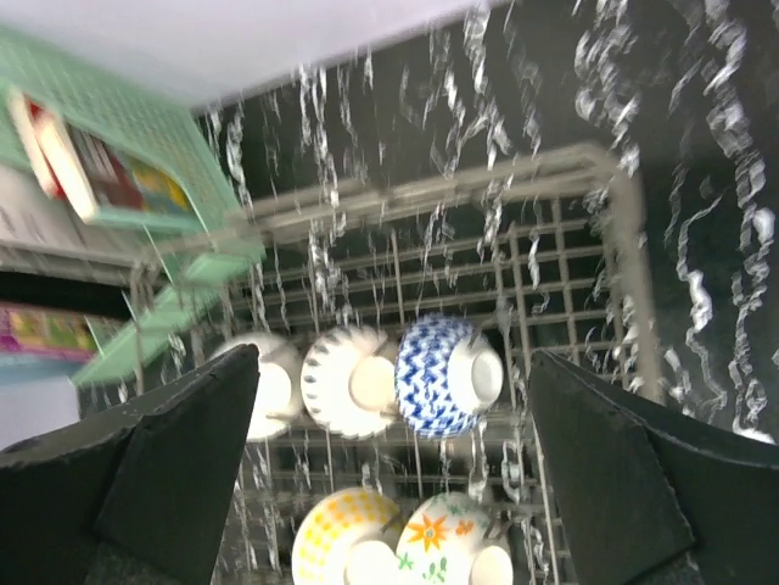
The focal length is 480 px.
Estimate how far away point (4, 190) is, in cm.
46.9
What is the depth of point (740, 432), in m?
0.421
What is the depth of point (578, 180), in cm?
47.6
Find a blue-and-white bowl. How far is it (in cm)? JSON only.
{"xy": [447, 368], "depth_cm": 40.0}
